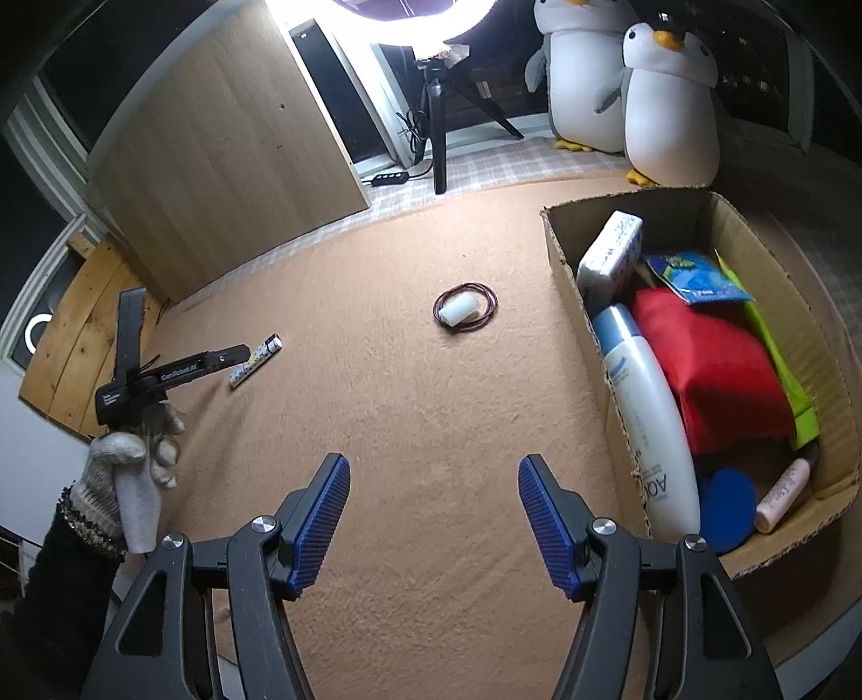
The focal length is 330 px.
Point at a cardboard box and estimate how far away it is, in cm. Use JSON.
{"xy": [699, 219], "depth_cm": 19.6}
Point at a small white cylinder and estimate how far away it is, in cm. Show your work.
Location: (462, 305)
Endpoints: (442, 319), (475, 297)
Size in pixels = √((475 − 442)² + (319 − 297)²) = 40 px
Real size ≈ 3.3 cm
Distance from the camera = focal length × real size / size in pixels = 330 × 3.3 / 40 = 27.2 cm
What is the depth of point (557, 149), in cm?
37.0
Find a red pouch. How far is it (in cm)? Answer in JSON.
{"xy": [707, 358], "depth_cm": 13.1}
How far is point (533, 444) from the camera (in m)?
0.204
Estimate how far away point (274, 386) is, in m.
0.312
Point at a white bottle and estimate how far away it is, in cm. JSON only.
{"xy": [645, 399], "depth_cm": 14.5}
